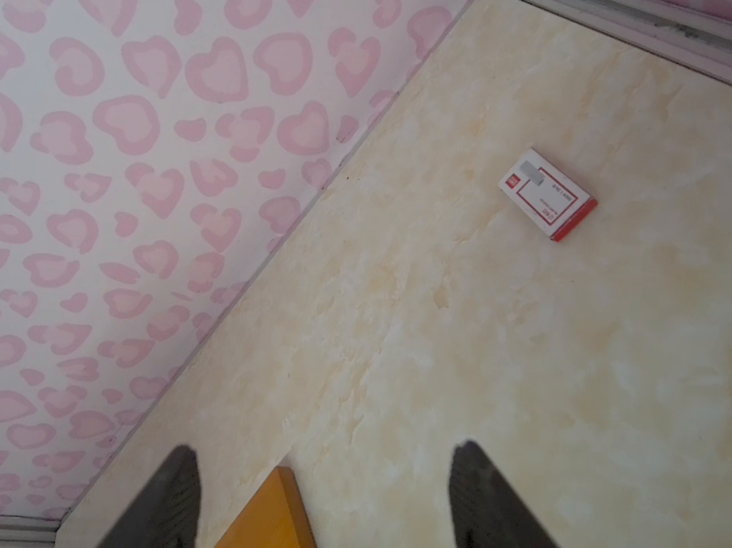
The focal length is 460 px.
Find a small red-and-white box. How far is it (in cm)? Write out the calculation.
Position in the image: (544, 193)
Opposite edges: (515, 164), (578, 223)
Apparent span = sqrt((578 - 515)^2 + (223 - 164)^2) = 86 px
Physical span ≈ 6.9 cm
Distance from the camera = focal length * physical span / apparent span = 460 * 6.9 / 86 = 36.9 cm
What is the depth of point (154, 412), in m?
0.74
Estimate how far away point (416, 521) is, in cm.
34.9
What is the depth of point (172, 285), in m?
0.68
